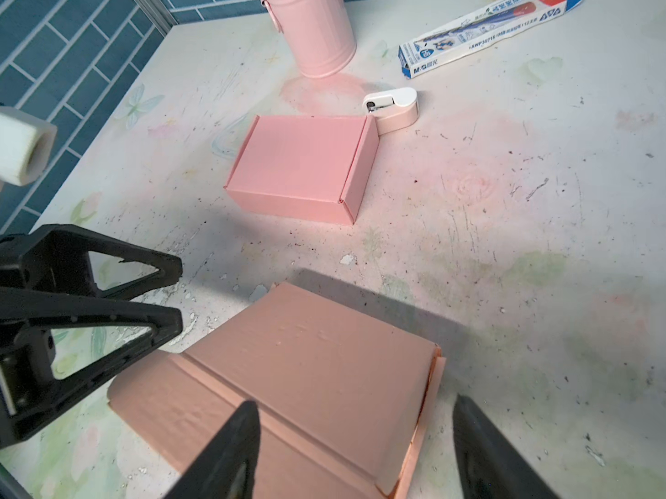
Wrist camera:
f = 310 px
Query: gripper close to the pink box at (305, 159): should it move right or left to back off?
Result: Right.
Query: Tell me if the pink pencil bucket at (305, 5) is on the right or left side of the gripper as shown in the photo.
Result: Left.
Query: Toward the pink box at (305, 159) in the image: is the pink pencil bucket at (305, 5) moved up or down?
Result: Down.
